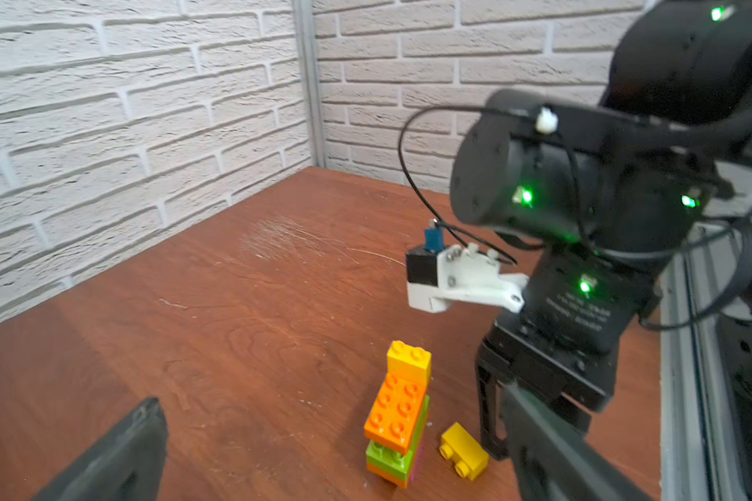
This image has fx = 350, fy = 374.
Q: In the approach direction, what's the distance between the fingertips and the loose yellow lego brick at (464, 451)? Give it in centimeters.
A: 10.4 cm
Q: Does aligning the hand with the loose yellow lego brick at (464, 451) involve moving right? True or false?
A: true
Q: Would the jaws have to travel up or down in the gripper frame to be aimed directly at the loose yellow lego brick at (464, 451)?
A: down
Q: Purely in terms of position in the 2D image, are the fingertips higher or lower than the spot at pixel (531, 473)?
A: higher
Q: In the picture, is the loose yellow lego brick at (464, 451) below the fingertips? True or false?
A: true
